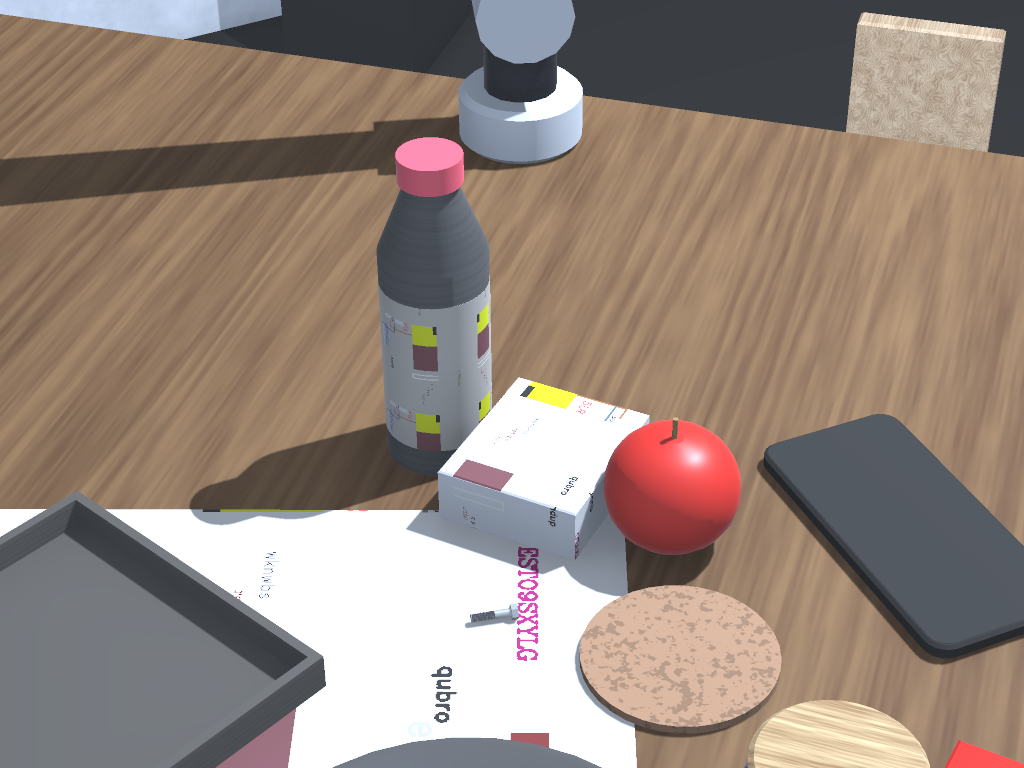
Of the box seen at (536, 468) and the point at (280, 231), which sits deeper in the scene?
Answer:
point at (280, 231)
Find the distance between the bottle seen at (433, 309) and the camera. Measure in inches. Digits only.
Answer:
35.1
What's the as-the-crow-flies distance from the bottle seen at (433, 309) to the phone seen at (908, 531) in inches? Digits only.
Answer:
9.4
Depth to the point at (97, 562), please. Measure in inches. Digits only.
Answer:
35.2
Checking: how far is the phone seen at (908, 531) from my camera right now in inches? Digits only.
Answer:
35.4
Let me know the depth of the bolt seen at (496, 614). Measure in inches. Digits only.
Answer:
34.0
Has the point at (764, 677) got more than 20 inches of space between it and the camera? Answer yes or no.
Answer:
Yes.
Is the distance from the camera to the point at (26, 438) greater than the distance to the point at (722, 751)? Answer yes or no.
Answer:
Yes.
